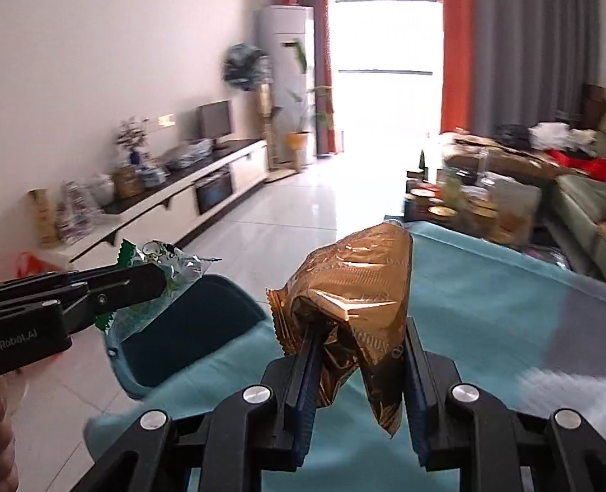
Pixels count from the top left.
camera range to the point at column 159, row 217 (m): 1.85
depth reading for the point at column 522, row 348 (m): 0.25
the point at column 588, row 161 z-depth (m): 1.84
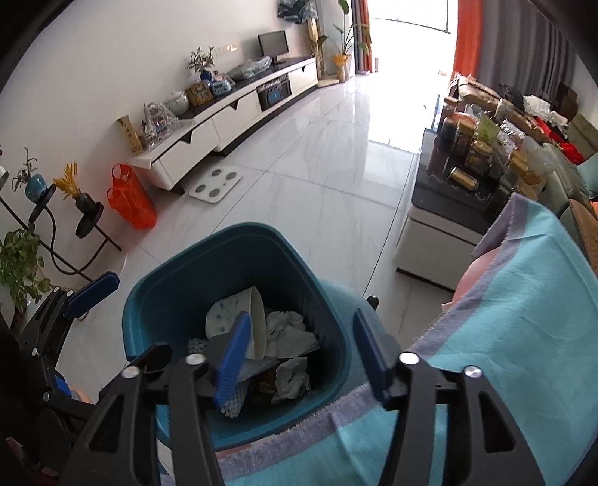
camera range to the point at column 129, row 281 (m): 1.03
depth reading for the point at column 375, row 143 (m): 1.43
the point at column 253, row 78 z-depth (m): 1.44
